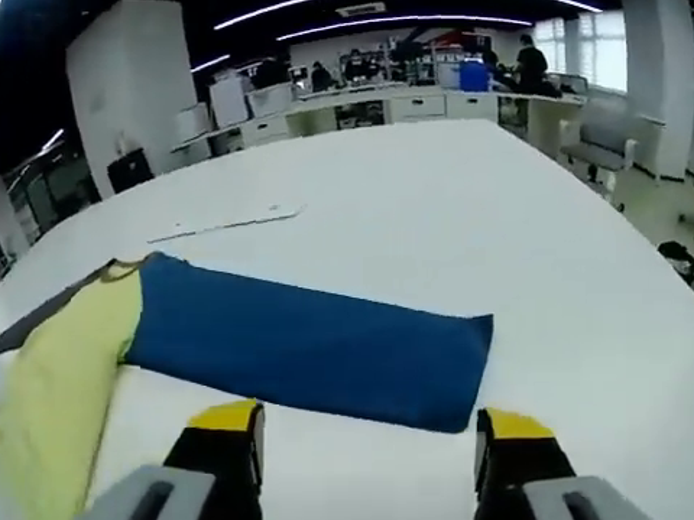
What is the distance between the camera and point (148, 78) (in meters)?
2.02

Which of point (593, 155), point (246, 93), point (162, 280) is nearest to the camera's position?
point (162, 280)

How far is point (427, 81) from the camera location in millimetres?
4994

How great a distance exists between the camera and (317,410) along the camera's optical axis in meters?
0.17

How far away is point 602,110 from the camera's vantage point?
1.49 m

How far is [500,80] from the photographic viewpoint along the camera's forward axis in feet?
6.21

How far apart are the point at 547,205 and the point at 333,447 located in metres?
0.36

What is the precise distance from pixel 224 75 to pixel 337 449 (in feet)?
8.66

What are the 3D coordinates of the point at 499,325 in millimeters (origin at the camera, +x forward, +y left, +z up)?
(194, -108, -47)

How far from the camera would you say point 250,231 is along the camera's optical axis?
0.40 metres

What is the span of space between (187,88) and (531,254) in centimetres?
353.1

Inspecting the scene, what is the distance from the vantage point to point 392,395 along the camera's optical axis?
16.7 cm

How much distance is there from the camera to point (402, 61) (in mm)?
4920

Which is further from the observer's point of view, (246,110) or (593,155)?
(246,110)

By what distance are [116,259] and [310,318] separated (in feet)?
1.38

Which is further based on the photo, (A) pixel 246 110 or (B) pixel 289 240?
(A) pixel 246 110

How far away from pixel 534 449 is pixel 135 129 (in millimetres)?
3045

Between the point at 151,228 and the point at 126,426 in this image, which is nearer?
the point at 126,426

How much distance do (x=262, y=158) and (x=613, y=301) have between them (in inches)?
32.89

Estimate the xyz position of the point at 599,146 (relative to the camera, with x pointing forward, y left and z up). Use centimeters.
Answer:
(156.6, -184.7, 86.1)

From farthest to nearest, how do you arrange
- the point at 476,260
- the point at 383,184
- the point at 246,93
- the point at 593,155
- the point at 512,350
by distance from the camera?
1. the point at 246,93
2. the point at 593,155
3. the point at 383,184
4. the point at 476,260
5. the point at 512,350

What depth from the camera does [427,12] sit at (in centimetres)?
441.5

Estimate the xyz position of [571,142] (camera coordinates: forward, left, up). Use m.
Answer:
(1.712, -1.673, 0.905)
